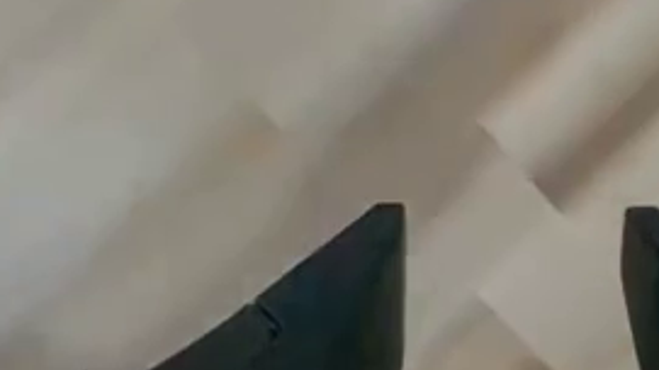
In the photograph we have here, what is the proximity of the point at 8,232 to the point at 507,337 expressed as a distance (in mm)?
168

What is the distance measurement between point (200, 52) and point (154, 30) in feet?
0.05

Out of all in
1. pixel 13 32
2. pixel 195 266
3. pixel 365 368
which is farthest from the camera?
pixel 195 266

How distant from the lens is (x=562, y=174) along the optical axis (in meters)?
0.27

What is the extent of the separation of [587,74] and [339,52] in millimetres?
85

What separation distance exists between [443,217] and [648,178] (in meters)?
0.07

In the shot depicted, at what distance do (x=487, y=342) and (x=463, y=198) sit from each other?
0.05 m

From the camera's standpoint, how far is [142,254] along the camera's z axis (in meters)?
0.27

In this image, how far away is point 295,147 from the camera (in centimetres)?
26.0

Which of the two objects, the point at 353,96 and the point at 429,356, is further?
the point at 429,356

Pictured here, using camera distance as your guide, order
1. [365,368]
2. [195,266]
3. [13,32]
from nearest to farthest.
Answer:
1. [365,368]
2. [13,32]
3. [195,266]

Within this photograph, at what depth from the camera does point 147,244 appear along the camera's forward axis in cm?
26.5

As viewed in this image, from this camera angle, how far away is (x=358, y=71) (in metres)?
0.26

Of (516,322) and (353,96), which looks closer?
(353,96)

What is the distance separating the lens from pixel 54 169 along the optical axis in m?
0.26

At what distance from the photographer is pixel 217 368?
0.07 m

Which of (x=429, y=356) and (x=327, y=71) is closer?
(x=327, y=71)

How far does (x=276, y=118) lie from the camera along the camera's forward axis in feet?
0.85

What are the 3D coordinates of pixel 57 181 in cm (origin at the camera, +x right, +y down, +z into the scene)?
(-8.3, -0.2, 25.9)

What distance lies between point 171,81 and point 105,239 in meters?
0.06

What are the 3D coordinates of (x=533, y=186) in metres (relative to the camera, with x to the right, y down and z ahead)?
(0.071, 0.001, 0.268)

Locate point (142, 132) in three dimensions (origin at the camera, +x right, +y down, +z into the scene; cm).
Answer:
(-5.7, -1.7, 25.7)

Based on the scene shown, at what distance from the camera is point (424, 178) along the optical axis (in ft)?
0.87
